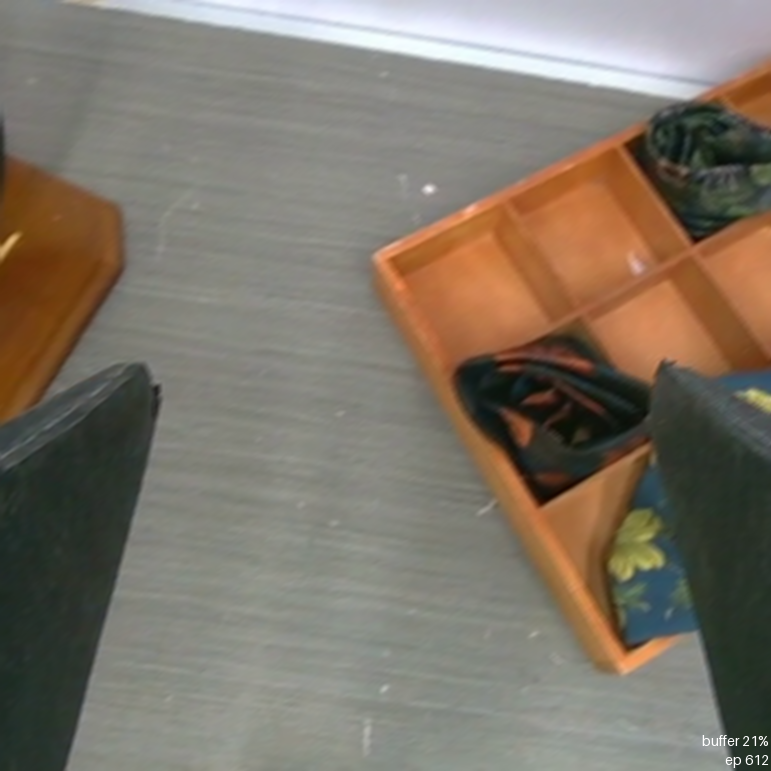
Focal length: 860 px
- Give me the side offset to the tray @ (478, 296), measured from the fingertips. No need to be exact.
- 4 cm right
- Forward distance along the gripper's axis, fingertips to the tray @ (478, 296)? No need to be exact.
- 26 cm
